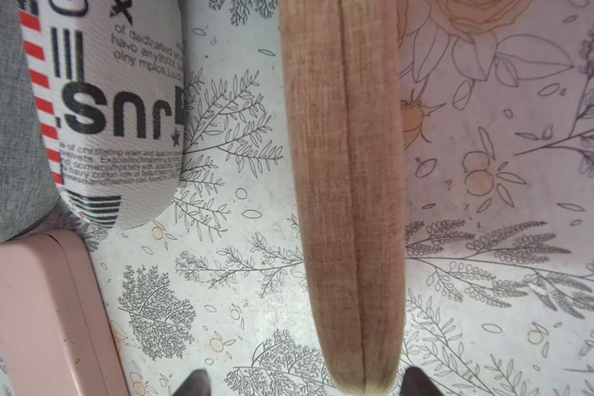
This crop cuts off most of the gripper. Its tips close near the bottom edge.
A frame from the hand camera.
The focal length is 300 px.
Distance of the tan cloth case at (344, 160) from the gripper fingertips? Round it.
I estimate 7 centimeters.

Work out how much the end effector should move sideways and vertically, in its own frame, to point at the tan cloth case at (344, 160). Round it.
Move 1 centimeter to the right and 6 centimeters up.

